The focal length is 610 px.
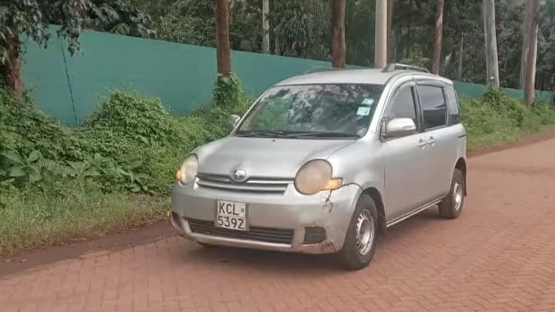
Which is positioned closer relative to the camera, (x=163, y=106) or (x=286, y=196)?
(x=286, y=196)

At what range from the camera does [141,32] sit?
12426 millimetres

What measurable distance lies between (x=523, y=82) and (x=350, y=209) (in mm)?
32013

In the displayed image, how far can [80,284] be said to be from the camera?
16.9 feet

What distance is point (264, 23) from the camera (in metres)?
24.6

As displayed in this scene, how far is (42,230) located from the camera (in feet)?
20.7

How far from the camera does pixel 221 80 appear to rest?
1186 centimetres

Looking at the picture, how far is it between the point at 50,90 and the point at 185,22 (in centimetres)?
1404

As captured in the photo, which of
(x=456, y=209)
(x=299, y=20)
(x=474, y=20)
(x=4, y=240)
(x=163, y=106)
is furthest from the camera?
(x=474, y=20)

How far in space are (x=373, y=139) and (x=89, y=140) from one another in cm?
491

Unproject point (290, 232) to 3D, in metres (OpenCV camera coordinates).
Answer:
(0.11, 0.63, 4.99)

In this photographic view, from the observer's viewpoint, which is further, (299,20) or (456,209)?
(299,20)

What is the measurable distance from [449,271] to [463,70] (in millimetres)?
40883

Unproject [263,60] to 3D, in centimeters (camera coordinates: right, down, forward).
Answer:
(-31, -226, 1456)

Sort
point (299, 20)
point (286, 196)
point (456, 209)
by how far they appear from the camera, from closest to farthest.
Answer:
point (286, 196) < point (456, 209) < point (299, 20)

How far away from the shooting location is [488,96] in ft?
85.3

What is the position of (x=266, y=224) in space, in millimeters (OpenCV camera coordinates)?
(-88, 559, 4984)

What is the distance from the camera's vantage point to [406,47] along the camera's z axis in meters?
38.2

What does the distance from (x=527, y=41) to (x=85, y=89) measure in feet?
92.8

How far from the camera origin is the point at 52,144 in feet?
27.8

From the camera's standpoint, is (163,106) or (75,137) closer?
(75,137)

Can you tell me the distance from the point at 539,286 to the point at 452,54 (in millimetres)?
39927

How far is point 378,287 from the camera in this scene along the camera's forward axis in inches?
195
